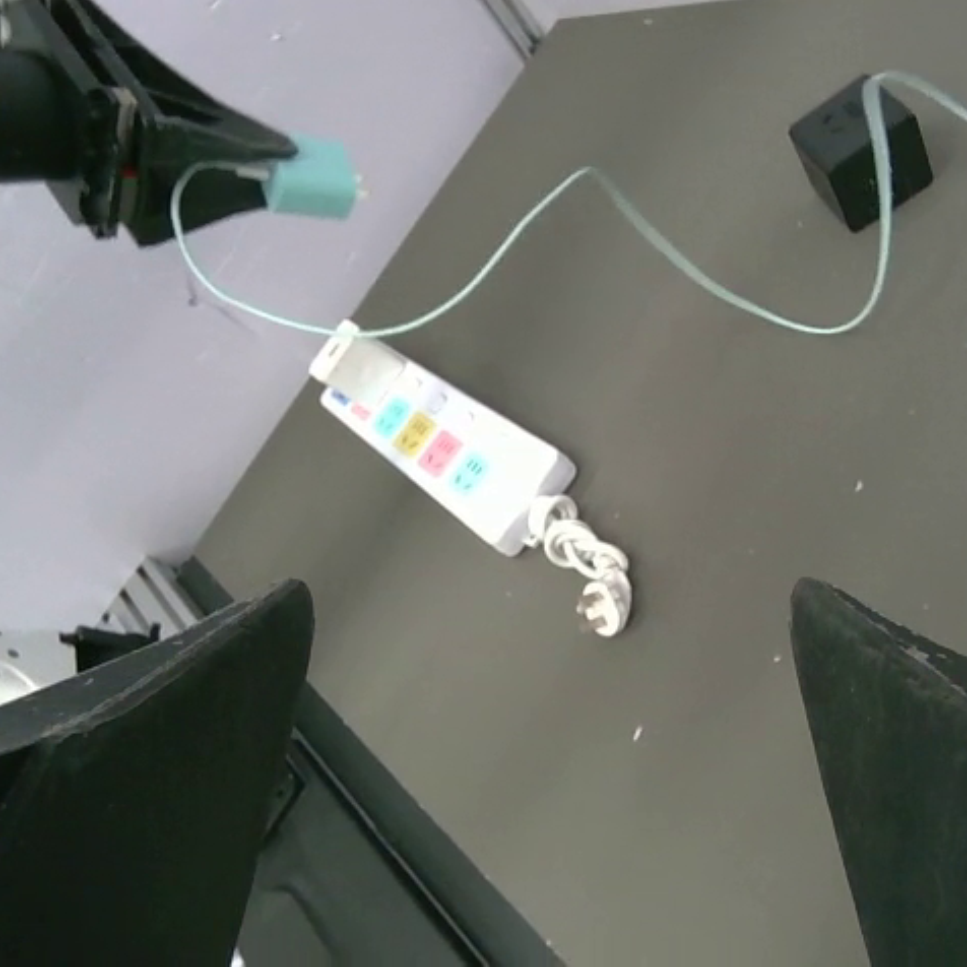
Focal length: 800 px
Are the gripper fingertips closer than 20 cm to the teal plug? No.
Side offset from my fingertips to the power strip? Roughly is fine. 6 cm left.
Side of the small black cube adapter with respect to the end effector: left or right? Right.
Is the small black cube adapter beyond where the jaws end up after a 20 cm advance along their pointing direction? Yes.
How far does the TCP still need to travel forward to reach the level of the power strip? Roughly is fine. About 30 cm.
